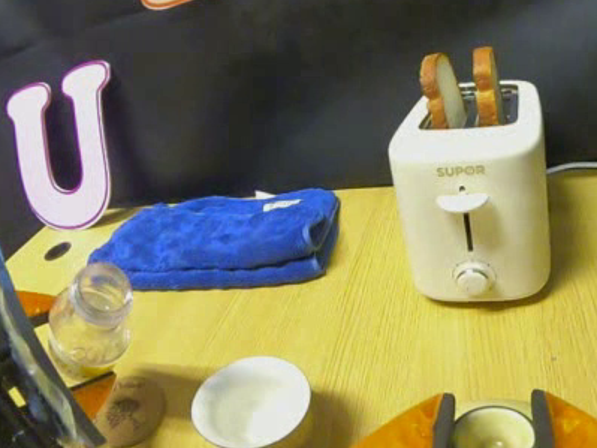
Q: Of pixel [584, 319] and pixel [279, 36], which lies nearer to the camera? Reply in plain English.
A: Of pixel [584, 319] and pixel [279, 36], the camera is closer to pixel [584, 319].
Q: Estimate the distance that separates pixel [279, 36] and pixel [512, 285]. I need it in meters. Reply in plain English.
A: Taking depth into account, pixel [279, 36] and pixel [512, 285] are 0.476 m apart.
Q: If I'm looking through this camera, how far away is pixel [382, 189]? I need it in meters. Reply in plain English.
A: By my estimate, pixel [382, 189] is 0.695 m from the camera.
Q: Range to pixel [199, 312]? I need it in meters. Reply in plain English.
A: Measured from the camera, pixel [199, 312] is 0.531 m away.
